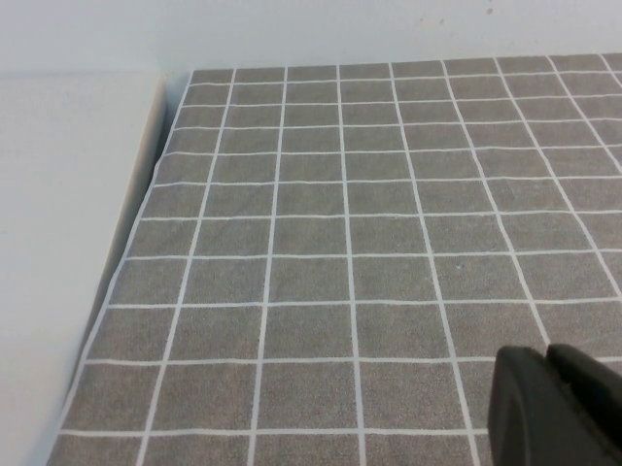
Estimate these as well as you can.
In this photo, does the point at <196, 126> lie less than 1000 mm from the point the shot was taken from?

yep

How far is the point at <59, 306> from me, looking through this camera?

33.9 cm

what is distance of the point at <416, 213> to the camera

39.5 cm

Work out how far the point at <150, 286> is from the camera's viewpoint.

34.8 cm

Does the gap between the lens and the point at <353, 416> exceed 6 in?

yep

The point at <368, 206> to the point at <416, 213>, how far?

3.2 cm

